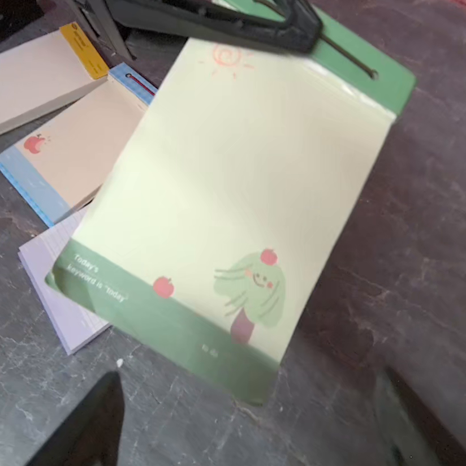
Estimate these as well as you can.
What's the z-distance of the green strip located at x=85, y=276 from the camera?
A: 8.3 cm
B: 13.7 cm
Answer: B
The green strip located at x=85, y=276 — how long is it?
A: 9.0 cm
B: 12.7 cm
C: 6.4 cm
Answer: A
